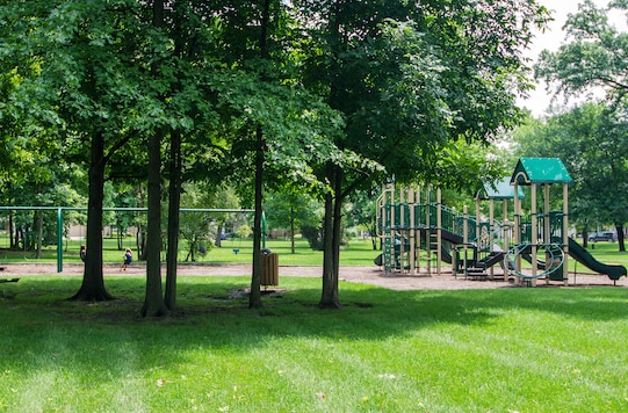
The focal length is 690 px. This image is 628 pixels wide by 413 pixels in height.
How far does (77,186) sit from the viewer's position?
36565 millimetres

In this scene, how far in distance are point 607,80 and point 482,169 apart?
116 ft

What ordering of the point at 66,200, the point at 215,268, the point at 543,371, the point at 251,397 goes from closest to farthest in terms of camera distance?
the point at 251,397 < the point at 543,371 < the point at 215,268 < the point at 66,200

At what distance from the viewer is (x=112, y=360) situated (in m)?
7.50

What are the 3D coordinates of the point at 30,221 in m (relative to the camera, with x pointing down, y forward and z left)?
(0.78, 36.72, 15.23)

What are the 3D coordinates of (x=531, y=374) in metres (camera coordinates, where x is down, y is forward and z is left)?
(1.67, 6.94, -2.16)

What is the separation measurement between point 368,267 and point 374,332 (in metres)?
18.8

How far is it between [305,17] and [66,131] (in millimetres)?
5044

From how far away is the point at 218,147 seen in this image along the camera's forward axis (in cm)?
1276

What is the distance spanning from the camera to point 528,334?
31.3ft

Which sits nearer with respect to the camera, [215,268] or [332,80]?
[332,80]

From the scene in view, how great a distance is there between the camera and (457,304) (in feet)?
44.3

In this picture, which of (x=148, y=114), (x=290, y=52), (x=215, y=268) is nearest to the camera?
(x=148, y=114)

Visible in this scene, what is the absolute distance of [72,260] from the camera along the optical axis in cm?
3061

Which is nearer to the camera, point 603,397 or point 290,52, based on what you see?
point 603,397

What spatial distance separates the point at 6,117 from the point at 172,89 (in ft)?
8.07

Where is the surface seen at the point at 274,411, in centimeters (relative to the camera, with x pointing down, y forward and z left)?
(163, 550, 31)

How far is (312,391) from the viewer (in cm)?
614

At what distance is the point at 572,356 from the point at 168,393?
4.60 m

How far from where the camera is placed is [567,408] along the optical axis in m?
5.64

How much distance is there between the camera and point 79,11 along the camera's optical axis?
9.04 meters

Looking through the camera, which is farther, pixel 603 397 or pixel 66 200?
pixel 66 200

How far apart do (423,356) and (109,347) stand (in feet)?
12.3
